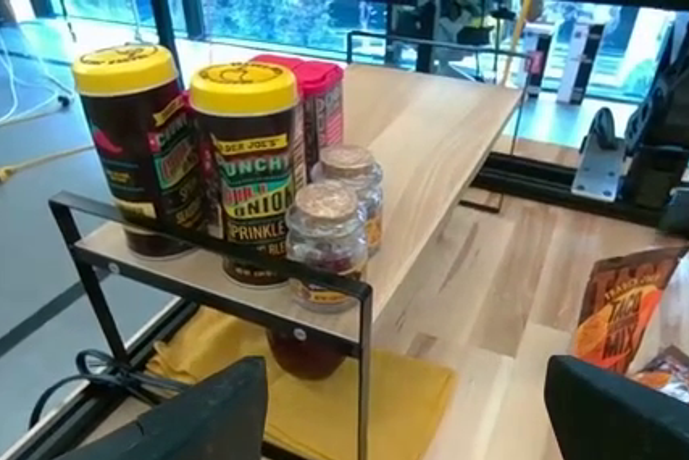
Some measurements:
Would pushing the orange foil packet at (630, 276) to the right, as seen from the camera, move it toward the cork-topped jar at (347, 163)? No
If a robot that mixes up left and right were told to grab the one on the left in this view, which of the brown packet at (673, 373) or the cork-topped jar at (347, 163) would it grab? The brown packet
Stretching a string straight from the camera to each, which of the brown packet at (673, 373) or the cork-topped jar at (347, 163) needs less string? The cork-topped jar
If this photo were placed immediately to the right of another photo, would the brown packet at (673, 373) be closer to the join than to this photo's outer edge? No
